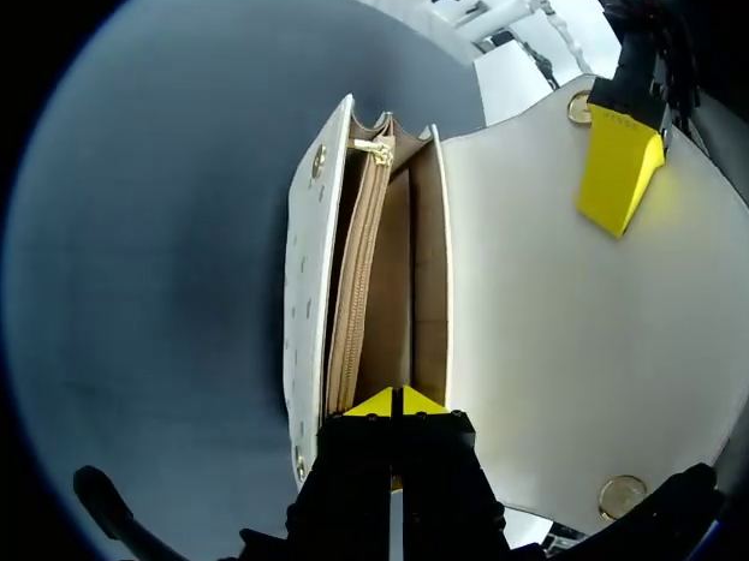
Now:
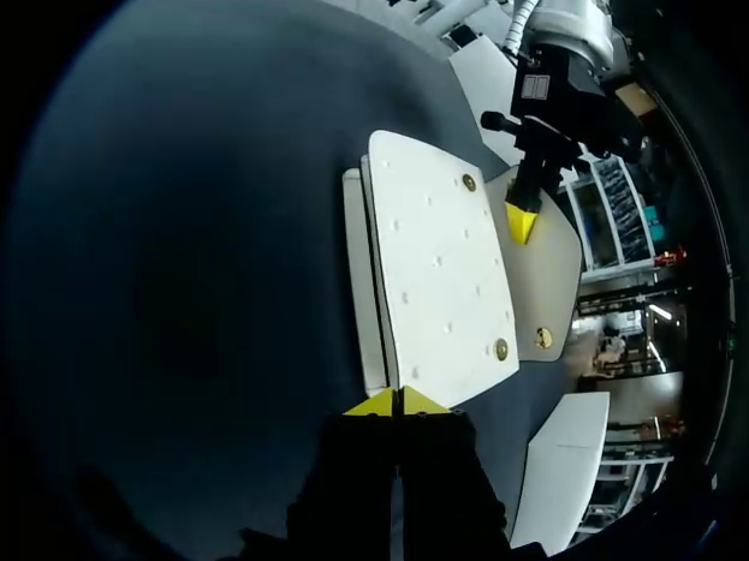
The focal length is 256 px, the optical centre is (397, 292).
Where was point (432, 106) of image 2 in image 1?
[432, 110]
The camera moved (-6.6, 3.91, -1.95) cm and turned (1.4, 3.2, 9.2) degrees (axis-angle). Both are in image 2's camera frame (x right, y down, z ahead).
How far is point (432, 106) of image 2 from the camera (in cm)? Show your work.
In image 1: (432, 110)
Lens distortion: too large to triangulate
Depth ≈ 33.5 cm
